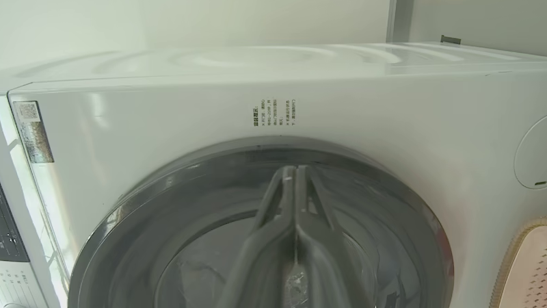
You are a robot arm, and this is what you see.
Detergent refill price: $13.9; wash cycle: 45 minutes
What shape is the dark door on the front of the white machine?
Round
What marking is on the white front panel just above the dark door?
Small lines of dark printed text
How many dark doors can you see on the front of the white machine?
There is one dark door.
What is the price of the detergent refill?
The detergent refill costs $13.9.
camera to the spot at pixel column 514, row 299 distance pls
I'd estimate 44.0 centimetres.
Tell which is farther away: pixel column 182, row 270 or pixel column 173, row 91.
Pixel column 182, row 270 lies farther out.
Nearer to camera: pixel column 223, row 31, or pixel column 468, row 159?
Pixel column 468, row 159 is the nearer one.
how far the spot at pixel column 514, row 299 from pixel column 382, row 116
Best guess: 34.1 centimetres.
